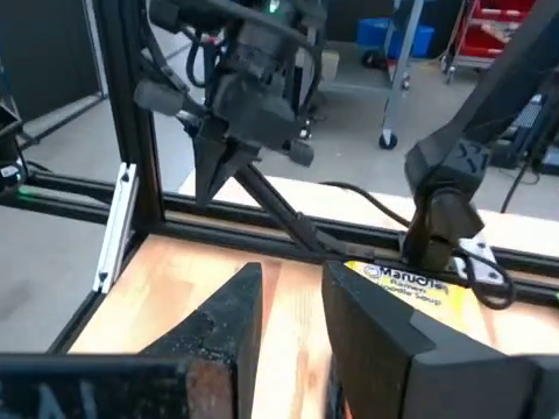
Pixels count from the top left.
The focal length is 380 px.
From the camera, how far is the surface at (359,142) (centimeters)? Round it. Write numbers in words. two hundred sixty-five centimetres
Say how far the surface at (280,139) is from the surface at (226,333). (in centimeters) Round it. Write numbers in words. twenty-seven centimetres
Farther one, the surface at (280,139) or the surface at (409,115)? the surface at (409,115)
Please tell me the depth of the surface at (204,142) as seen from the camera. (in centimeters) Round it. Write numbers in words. thirty-five centimetres
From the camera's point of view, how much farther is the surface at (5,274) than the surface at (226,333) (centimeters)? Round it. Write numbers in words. one hundred thirty-five centimetres
